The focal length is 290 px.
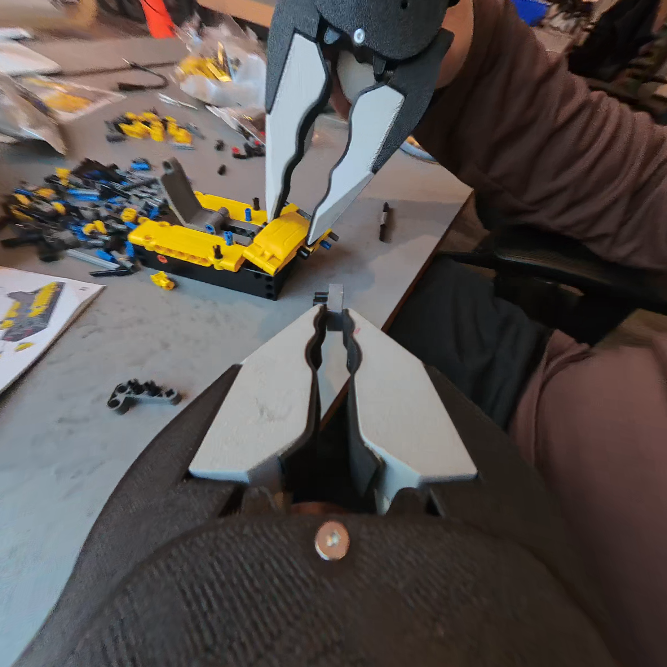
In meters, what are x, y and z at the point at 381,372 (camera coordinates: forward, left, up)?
(0.092, -0.015, -0.013)

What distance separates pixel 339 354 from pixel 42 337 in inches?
6.93

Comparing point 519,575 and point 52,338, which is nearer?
point 519,575

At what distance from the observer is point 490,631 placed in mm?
40

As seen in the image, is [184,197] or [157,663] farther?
[184,197]

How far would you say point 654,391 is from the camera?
18.6 centimetres

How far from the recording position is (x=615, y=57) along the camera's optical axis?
198.8cm

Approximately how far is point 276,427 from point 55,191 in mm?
322

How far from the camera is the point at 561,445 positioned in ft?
0.65

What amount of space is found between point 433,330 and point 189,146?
13.67 inches

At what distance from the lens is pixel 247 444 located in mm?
70

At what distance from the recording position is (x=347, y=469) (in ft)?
0.54

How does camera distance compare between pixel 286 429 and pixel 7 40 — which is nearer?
pixel 286 429

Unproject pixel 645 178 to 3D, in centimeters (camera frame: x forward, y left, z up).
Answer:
(26.0, -27.9, 13.7)

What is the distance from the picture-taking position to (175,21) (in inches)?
75.56

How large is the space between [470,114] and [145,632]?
1.104 ft

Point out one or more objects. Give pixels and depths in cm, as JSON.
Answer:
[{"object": "brown sleeve", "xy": [551, 148], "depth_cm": 25.8}]

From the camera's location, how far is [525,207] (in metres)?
0.30
